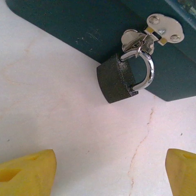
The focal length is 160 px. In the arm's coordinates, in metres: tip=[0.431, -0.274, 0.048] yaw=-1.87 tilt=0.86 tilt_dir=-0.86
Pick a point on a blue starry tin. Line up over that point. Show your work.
Blue starry tin: at (79, 24)
Going straight down, the gripper lands at: (89, 154)
Offset right in the image ~ -0.022 m
Offset up in the image ~ 0.083 m
Image right, in the arm's axes = (cos(yaw), sin(yaw)) = (cos(-1.87), sin(-1.87)) = (-0.295, -0.956)
Image up, in the arm's axes = (-sin(yaw), cos(yaw)) = (0.956, -0.295)
Move = offset right * image right + offset up * image up = -0.022 * (-0.295, -0.956) + 0.083 * (0.956, -0.295) = (0.086, -0.003) m
Goal = tip + move = (0.431, -0.274) + (0.086, -0.003) = (0.517, -0.277) m
Length of the move = sqrt(0.086**2 + (-0.003)**2) = 0.086 m
Lined up already (within 0.02 m)? 0.086 >= 0.02, so no
